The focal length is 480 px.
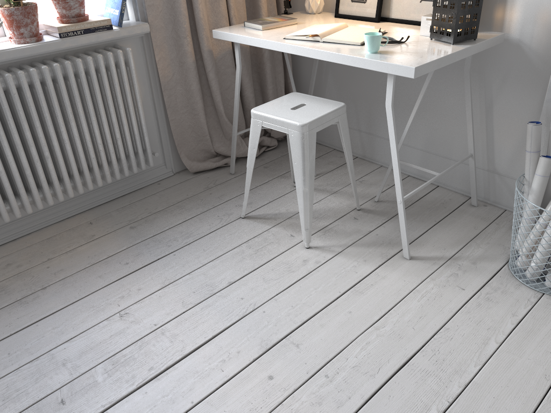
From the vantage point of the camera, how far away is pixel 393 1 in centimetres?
216

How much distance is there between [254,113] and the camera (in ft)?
6.50

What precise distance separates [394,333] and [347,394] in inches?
11.8

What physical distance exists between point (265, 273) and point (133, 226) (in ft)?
2.40

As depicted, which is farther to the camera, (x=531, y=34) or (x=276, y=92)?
(x=276, y=92)

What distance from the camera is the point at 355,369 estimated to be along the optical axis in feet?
4.84

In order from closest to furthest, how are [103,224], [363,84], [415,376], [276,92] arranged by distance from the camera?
[415,376]
[103,224]
[363,84]
[276,92]

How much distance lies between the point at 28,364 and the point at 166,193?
114cm

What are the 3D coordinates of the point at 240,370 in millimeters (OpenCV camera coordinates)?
(-109, 519, 1495)

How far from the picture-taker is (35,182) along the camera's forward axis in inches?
85.5

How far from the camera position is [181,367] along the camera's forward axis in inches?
59.7

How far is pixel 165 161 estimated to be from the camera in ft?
8.67

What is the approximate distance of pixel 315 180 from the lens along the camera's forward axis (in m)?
2.55

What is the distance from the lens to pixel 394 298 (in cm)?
174

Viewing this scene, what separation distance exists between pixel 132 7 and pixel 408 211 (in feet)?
5.28

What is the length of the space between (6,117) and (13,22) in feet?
1.23

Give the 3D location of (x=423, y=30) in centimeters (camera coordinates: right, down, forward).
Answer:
(59, -70, 191)

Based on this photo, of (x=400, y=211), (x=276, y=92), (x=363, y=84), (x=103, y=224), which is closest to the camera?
(x=400, y=211)

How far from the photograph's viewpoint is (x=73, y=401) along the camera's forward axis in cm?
142

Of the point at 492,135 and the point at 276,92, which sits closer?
the point at 492,135

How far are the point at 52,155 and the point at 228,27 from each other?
1.01 metres

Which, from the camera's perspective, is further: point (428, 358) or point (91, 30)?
point (91, 30)

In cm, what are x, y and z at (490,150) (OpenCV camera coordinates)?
(98, -25, 218)
